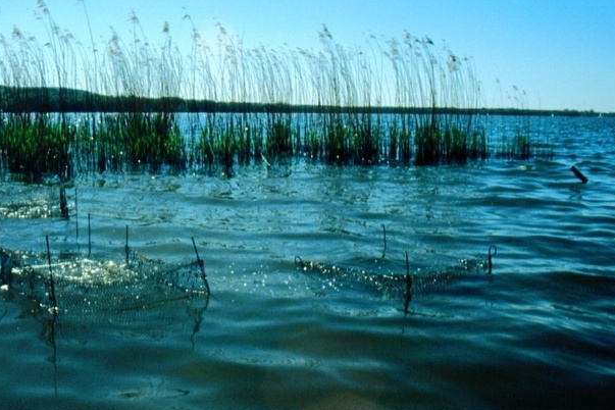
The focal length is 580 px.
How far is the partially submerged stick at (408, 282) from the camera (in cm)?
352.8
